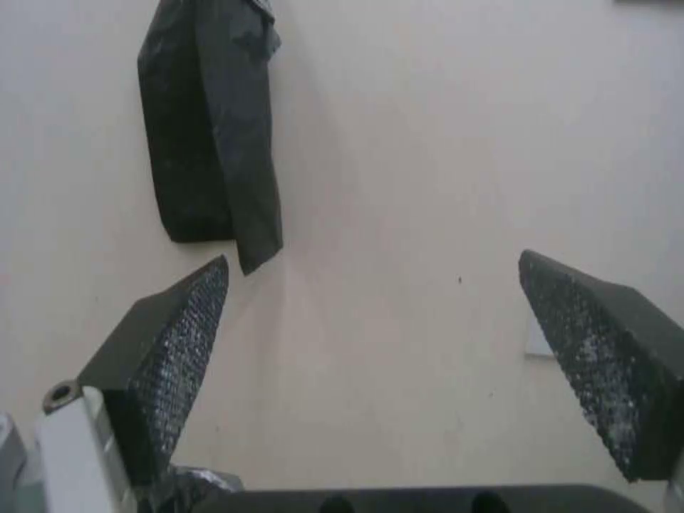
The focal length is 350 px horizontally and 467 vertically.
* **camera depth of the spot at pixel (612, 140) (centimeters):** 47.4
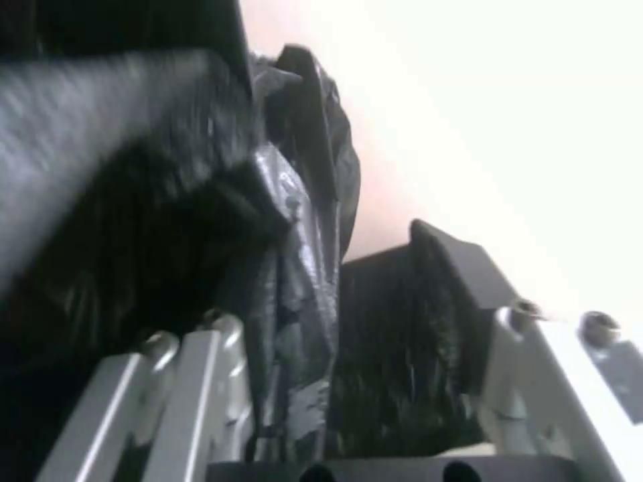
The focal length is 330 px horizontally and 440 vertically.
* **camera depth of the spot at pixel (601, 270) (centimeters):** 42.7
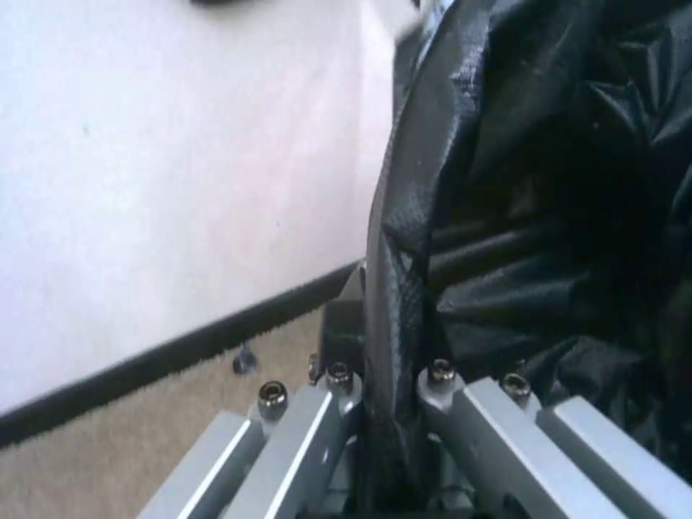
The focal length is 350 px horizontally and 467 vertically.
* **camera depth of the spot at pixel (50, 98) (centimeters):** 34.4
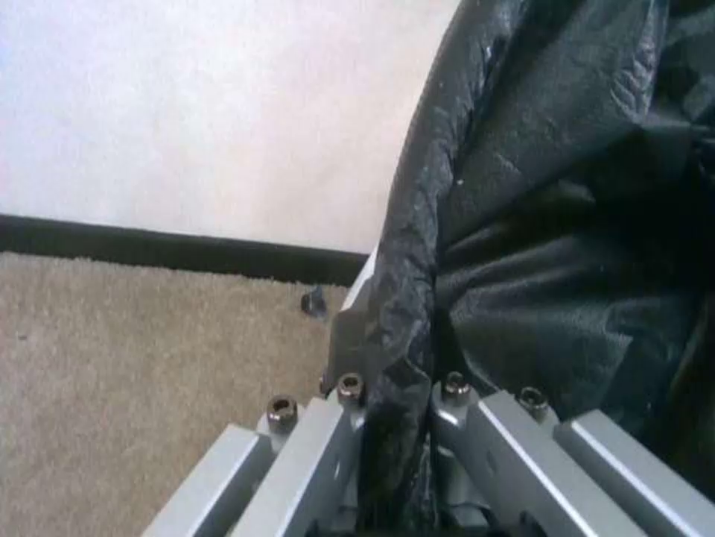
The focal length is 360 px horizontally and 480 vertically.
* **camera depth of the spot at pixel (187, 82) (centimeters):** 40.1
